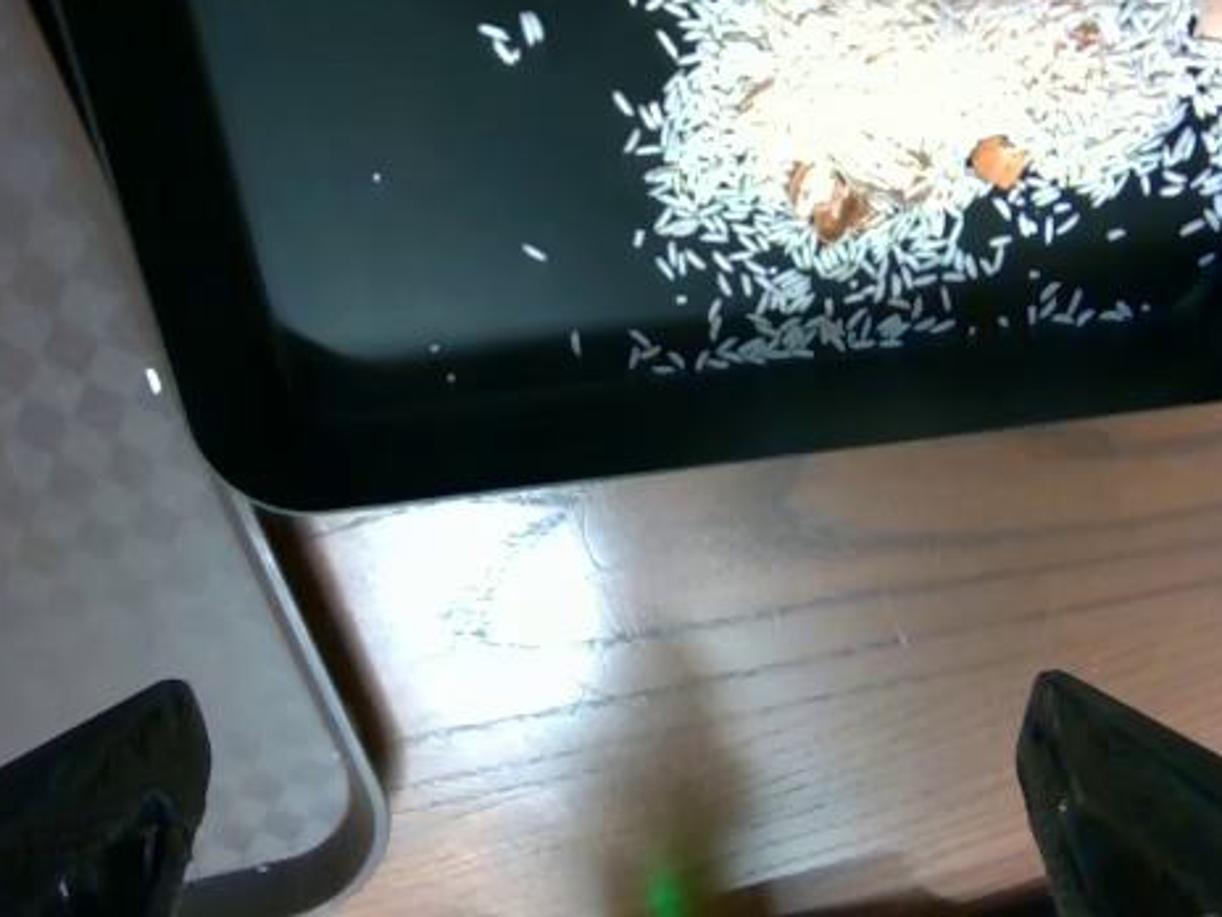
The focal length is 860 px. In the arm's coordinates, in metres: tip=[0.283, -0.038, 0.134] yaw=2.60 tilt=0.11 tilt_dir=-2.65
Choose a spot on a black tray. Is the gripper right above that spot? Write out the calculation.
Black tray: pixel (272, 83)
Going straight down, the gripper lands at: (568, 397)
Error right in the picture: about -0.070 m
Error up in the picture: about 0.077 m
Picture right, in the arm's axes = (cos(yaw), sin(yaw)) = (cos(2.60), sin(2.60)) = (-0.857, 0.516)
Picture up, in the arm's axes = (-sin(yaw), cos(yaw)) = (-0.516, -0.857)
Move = error right * picture right + error up * picture up = -0.070 * (-0.857, 0.516) + 0.077 * (-0.516, -0.857) = (0.020, -0.102) m
New position = tip + move = (0.283, -0.038) + (0.020, -0.102) = (0.303, -0.140) m
Distance to move = sqrt(0.020^2 + (-0.102)^2) = 0.104 m
Lined up (within 0.02 m)? 0.104 >= 0.02, so no
